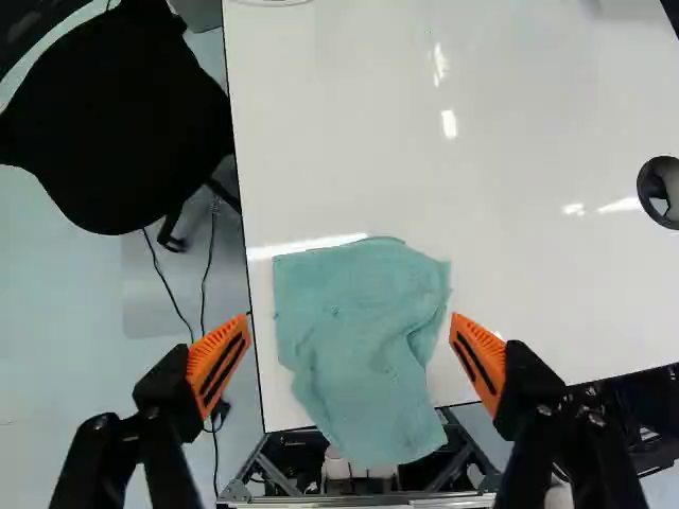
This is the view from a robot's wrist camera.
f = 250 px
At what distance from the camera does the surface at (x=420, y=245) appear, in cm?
28.2

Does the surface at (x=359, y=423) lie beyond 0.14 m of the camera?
yep

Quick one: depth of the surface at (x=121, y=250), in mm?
1121

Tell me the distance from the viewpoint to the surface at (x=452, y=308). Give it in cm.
27.1

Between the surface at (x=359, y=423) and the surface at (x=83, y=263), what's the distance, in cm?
151.2

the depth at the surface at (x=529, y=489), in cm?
7.6

